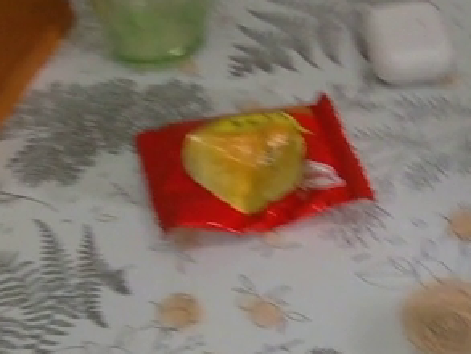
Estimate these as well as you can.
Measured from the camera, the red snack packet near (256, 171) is 12.1 inches away.
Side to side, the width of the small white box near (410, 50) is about 1.7 inches.
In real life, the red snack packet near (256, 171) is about 4.0 inches long.
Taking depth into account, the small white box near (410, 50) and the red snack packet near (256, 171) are 4.6 inches apart.
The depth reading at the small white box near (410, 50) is 13.4 inches.
